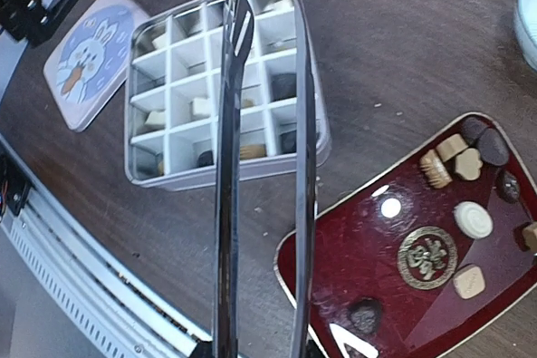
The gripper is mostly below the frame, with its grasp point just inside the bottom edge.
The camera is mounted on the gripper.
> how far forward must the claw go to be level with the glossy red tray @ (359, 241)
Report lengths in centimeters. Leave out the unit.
15.3
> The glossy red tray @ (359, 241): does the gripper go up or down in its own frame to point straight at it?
down
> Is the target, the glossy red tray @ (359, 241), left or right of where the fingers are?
right
